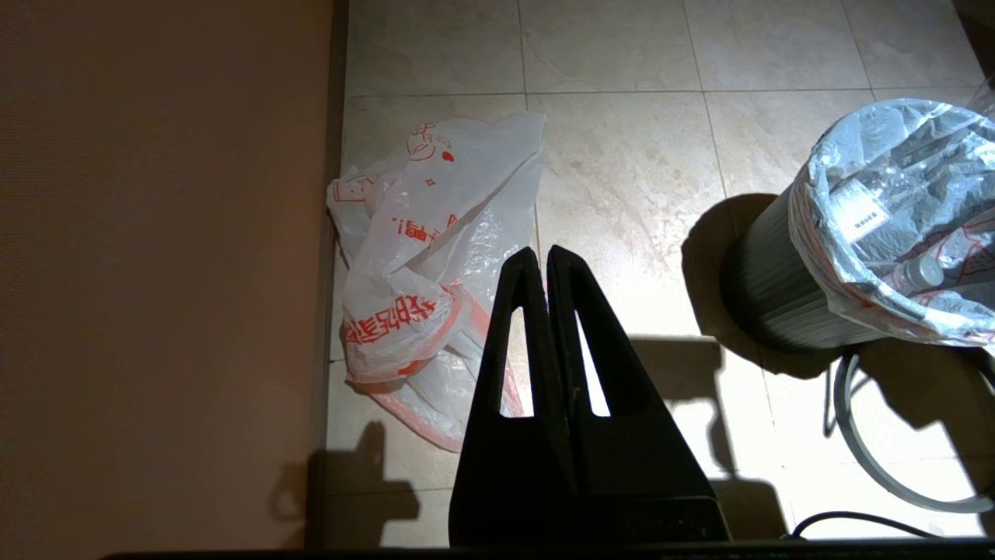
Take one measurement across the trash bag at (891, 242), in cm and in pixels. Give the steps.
Actual size ≈ 25.8 cm
Edges: (891, 100), (891, 335)
Size in the image = 335 - 100 = 235 px
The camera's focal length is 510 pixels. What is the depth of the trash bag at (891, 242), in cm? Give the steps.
Depth = focal length · actual size / size in the image = 510 · 25.8 / 235 = 56.0 cm
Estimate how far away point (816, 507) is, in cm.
68.7
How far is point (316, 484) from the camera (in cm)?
67.3
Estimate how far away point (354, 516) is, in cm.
68.6
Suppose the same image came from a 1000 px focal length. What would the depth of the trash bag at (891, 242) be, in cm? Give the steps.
Depth = focal length · actual size / size in the image = 1000 · 25.8 / 235 = 109.8 cm
